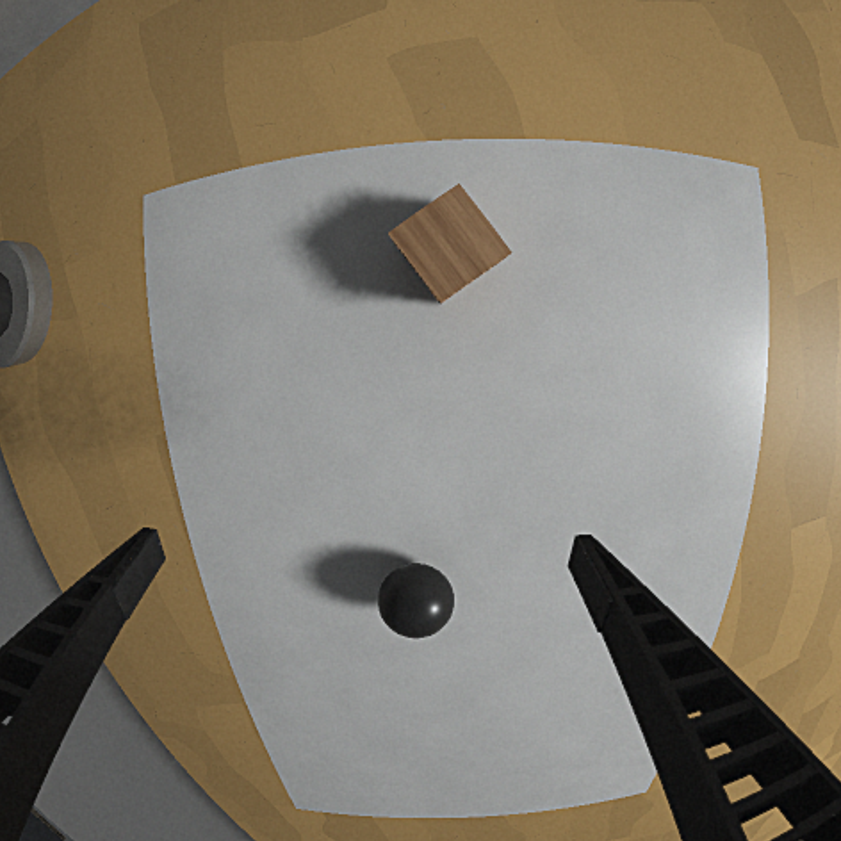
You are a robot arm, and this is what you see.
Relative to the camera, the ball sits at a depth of 22.1 centimetres.
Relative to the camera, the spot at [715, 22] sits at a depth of 16.0 centimetres.
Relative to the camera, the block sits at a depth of 17.9 centimetres.
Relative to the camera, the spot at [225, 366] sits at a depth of 23.6 centimetres.
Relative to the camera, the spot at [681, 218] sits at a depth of 20.0 centimetres.
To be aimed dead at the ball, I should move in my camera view down.
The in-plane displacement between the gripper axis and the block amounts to 3.1 centimetres right and 7.4 centimetres up.
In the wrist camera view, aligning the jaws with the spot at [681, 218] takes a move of 16.3 centimetres right and 10.0 centimetres up.
